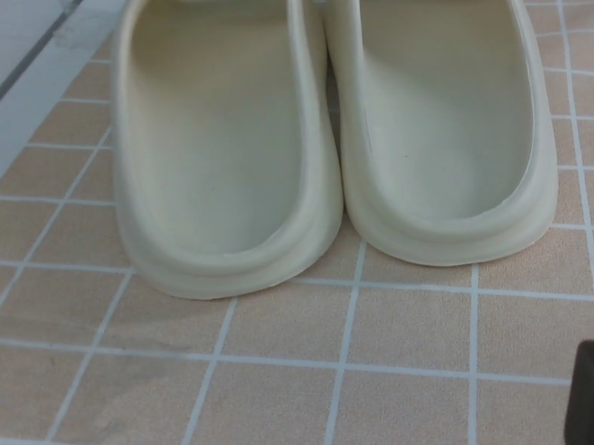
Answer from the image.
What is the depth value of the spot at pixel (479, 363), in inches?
9.8 inches
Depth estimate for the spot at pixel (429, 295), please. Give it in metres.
0.275 metres
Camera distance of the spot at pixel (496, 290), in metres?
0.272 metres
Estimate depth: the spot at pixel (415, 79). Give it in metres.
0.351 metres
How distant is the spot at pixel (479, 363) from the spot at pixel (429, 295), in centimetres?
3.7 centimetres
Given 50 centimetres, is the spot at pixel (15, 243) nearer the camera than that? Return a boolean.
true
